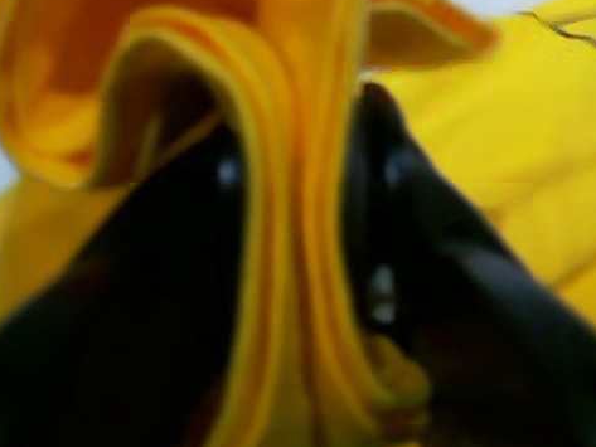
**Distance of point <498, 392> from the lens?**
From the lens, point <498, 392> is about 71mm away.

**Let me know how far beyond point <464, 224> point <542, 18> sits along the viewing direction.**
The depth of point <542, 18> minus the depth of point <464, 224> comes out to 195mm.

**Along the viewing direction, how far away is point <218, 179>?**
The camera's distance to point <218, 179> comes out to 97mm.

**Guess how far point <333, 346> is from the lens.**
From where the picture was taken, point <333, 346> is about 94mm away.

**Point <464, 224> is how far from point <333, 346>?**
Point <333, 346> and point <464, 224> sit about 24mm from each other.

**What's the z-distance of point <445, 91> from the camera?**
The camera's distance to point <445, 91> comes out to 265mm.

**At what distance from the camera does point <509, 66> appear?**
From the viewpoint of this photo, point <509, 66> is 273mm away.

